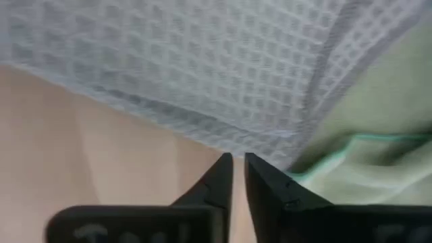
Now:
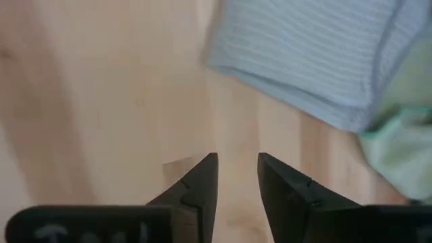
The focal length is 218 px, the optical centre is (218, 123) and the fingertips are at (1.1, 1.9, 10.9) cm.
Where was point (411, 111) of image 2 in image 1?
[363, 140]
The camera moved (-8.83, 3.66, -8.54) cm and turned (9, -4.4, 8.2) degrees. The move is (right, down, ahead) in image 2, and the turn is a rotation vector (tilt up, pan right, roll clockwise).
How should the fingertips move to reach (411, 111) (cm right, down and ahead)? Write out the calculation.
Match in image 1: (363, 140)
Lens distortion: small
Without the rotation = (363, 140) rotated by (-9, 4.4, -8.2) degrees = (395, 153)
Parallax in y = 153 - 111 = 42 px
Pixels from centre = 153 - 123 = 30 px
Depth = (focal length * move down - pixels from centre * move ahead) / parallax = (218 * 3.66 - 30 * (-8.54)) / 42 = (797.88 - (-256.2)) / 42 = 1054.08 / 42 = 25.1 cm
Right of the camera ≈ 22.6 cm
Down from the camera ≈ -1.4 cm
From the fingertips = (right, down, depth) - fingertips = (22.6, -1.4, 25.1) - (1.1, 1.9, 10.9) = (21.5, -3.3, 14.2) cm
Would closing now pinch that exact spot? no
